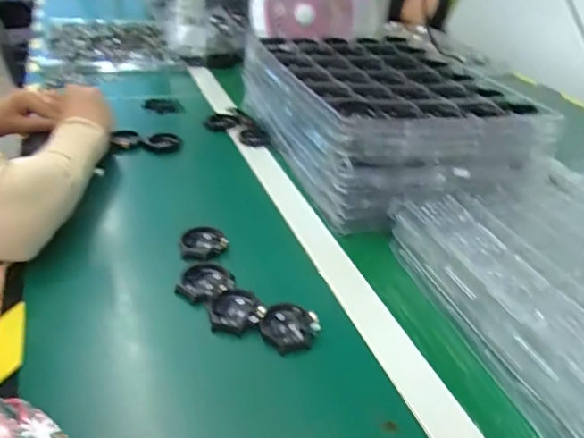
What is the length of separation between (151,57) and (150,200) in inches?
21.11

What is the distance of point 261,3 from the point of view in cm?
138.0

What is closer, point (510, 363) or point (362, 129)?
point (510, 363)

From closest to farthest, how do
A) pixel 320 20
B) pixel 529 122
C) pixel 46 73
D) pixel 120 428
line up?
1. pixel 120 428
2. pixel 529 122
3. pixel 46 73
4. pixel 320 20

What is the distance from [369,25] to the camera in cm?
115.9

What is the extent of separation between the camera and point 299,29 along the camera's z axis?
4.275 ft

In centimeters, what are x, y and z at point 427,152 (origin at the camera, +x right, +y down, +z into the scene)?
(15.9, -7.8, 61.7)

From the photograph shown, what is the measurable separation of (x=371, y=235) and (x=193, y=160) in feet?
1.079

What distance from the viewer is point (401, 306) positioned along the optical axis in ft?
2.055

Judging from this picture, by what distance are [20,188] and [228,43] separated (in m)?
1.126

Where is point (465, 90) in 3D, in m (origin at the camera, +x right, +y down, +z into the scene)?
(0.259, -0.191, 0.780)

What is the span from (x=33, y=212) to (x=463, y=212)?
45.3 cm

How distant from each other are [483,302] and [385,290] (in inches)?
7.65

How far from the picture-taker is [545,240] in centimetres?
56.4

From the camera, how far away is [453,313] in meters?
0.510

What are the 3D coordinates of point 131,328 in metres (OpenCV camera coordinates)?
(-0.141, 0.096, 0.462)

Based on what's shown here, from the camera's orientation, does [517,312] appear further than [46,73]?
No

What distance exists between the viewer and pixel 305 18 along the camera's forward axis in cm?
126.8

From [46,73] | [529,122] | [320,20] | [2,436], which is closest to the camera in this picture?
[2,436]

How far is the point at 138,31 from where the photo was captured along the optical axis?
1330 millimetres

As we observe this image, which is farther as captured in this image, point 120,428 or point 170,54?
point 170,54

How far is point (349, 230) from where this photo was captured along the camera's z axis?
0.637 m

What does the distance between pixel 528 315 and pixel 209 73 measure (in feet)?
3.223
